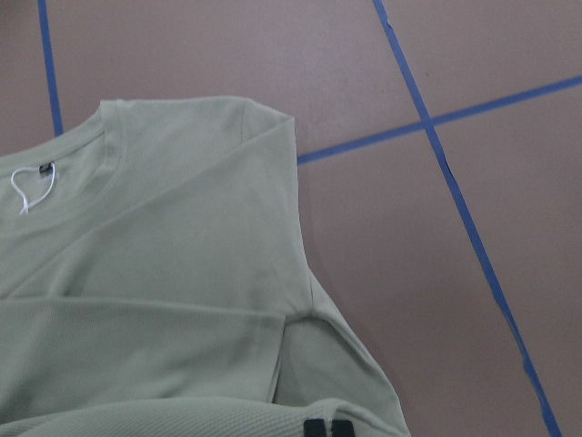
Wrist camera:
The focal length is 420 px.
The distance between the lens and the point at [538, 41] is 47.8 cm.
Of the point at [306, 368] and the point at [79, 148], the shallower in depth is the point at [306, 368].
Relative to the camera, the shirt at [146, 291] sits at a depth of 41.3 cm.
In this image, the depth of the point at [393, 73] is roughly 47.6 cm.
